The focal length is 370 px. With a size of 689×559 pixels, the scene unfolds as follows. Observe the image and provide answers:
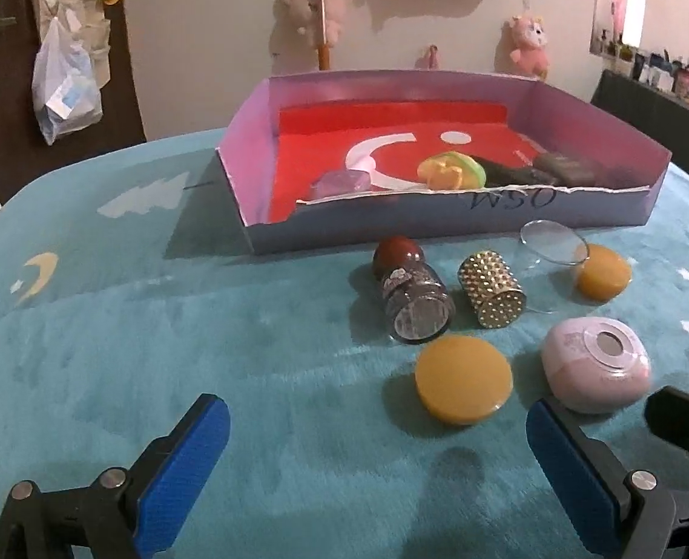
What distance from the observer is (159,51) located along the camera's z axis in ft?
3.334

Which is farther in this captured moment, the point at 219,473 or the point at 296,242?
the point at 296,242

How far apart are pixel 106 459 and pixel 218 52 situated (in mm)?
1314

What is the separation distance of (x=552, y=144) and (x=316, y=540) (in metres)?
0.422

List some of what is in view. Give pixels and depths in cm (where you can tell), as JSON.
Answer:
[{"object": "teal star-patterned blanket", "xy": [198, 362], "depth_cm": 16.0}, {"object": "clear lens", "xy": [555, 242]}, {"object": "red cap", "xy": [396, 255], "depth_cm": 17.4}, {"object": "green-and-yellow toy", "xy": [452, 170], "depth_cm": 22.0}, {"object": "gold studded cylinder", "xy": [491, 290], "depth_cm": 15.6}, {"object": "cardboard box", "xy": [501, 217], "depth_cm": 21.2}]

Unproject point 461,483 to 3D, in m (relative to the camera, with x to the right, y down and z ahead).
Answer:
(0.040, 0.072, 0.112)

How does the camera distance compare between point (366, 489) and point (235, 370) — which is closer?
point (366, 489)

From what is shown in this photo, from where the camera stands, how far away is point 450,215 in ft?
0.669

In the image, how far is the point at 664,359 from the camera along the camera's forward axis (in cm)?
13.8

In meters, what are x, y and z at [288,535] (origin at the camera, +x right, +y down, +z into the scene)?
(-0.020, 0.085, 0.102)

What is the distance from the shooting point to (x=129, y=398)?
0.472 ft

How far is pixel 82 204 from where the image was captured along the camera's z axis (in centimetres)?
30.6

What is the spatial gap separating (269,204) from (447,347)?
17.1cm

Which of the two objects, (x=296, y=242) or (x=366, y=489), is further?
(x=296, y=242)

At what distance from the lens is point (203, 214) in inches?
10.30

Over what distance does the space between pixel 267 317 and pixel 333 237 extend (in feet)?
0.200

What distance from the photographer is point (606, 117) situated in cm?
25.8

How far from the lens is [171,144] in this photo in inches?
15.84
